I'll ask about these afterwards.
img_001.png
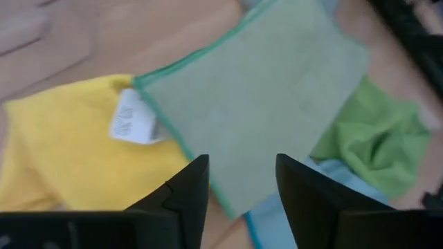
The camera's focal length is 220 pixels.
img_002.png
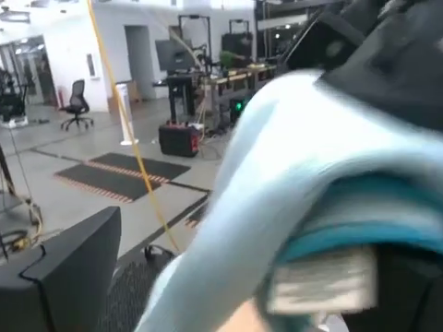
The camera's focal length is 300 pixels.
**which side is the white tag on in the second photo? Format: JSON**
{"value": "right"}

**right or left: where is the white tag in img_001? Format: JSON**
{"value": "left"}

